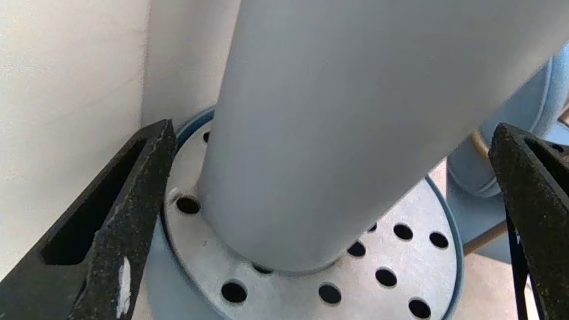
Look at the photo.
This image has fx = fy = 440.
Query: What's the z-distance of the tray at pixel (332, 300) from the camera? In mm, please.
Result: 148 mm from the camera.
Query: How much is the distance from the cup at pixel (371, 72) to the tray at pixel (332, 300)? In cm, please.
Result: That's roughly 8.9 cm.
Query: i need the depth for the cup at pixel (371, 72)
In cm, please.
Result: Around 8.8 cm.
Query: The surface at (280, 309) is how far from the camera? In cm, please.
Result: Around 14.0 cm.
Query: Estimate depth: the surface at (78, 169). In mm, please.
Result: That's 131 mm.
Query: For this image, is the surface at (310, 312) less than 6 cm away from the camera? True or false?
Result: False.
